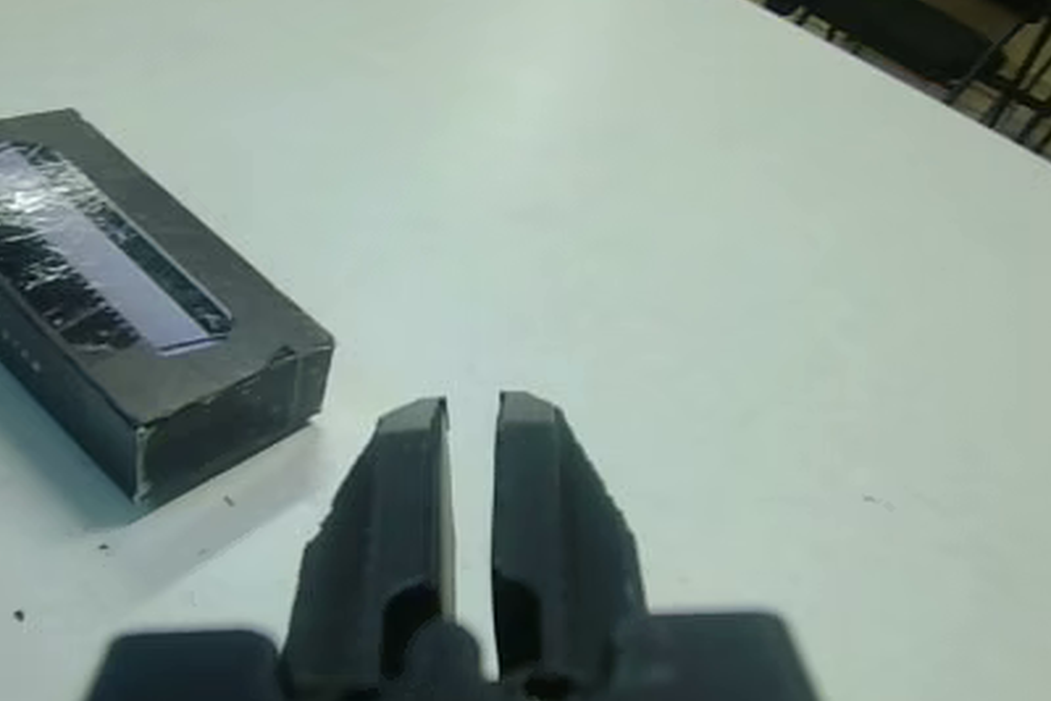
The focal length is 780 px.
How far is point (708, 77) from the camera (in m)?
0.445
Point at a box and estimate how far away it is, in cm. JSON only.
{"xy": [158, 347], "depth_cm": 17.6}
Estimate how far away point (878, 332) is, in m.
0.303
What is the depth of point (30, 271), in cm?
18.2
